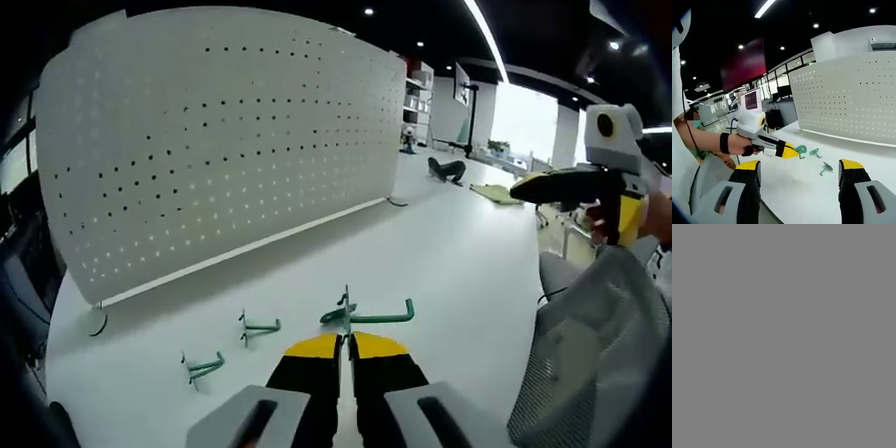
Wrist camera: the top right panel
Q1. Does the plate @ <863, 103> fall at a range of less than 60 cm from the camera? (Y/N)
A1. Y.

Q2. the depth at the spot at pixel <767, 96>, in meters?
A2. Depth: 6.180 m.

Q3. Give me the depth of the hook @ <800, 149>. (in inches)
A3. The camera is 10.1 in from the hook @ <800, 149>.

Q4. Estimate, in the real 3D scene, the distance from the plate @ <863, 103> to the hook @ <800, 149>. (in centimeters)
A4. Best guess: 29.1 cm.

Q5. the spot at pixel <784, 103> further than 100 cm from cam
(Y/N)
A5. Y.

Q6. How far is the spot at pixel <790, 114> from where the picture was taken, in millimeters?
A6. 2545 mm from the camera.

